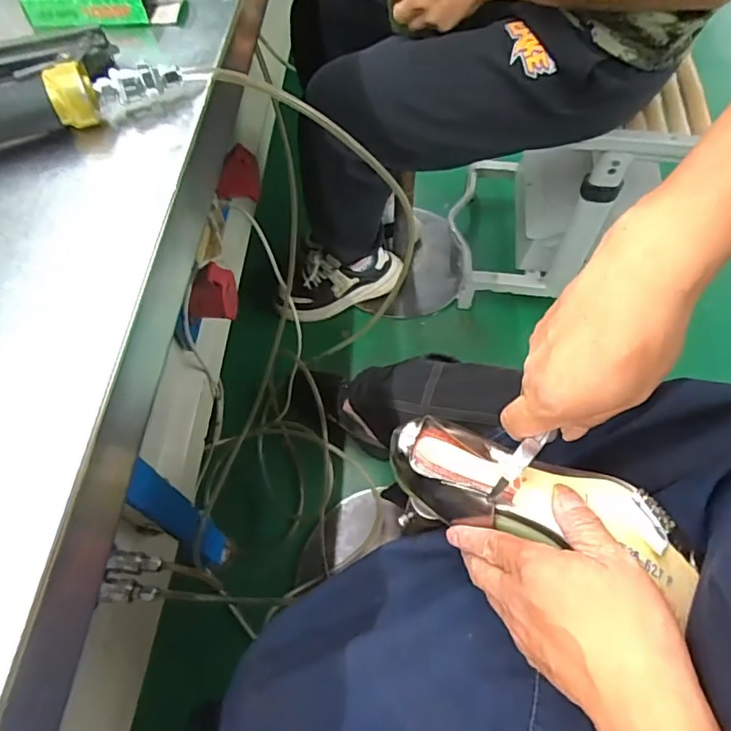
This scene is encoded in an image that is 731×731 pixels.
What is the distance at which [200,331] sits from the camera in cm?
77.2

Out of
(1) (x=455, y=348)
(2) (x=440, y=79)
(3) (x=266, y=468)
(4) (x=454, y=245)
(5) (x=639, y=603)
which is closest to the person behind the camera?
(5) (x=639, y=603)

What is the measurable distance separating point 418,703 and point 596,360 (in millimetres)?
271

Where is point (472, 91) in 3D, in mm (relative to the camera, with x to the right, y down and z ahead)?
(143, -364, 706)

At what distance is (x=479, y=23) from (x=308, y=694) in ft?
2.645

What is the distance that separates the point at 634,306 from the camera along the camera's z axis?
0.277m

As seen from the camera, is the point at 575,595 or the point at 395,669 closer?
the point at 575,595

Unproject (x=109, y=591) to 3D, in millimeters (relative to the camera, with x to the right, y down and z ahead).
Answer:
(-261, 229, 539)

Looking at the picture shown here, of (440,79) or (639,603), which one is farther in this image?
(440,79)

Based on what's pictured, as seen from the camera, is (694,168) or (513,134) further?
(513,134)

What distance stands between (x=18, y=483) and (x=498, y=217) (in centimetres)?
130.3

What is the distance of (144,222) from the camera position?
14.63 inches

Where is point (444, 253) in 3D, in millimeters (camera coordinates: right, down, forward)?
(194, -276, 1304)

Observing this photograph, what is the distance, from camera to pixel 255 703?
410 millimetres

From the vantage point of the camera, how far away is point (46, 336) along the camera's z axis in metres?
0.323

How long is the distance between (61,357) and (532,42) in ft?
2.253

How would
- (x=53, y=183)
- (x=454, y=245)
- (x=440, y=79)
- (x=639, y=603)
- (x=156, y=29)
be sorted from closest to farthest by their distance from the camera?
(x=639, y=603), (x=53, y=183), (x=156, y=29), (x=440, y=79), (x=454, y=245)

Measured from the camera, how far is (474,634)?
402 millimetres

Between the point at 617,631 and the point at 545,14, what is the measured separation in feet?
2.339

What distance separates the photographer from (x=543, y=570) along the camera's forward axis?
30.4cm

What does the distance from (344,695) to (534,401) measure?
0.840 ft

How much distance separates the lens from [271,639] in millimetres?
434

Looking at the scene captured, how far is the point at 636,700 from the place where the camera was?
10.11 inches
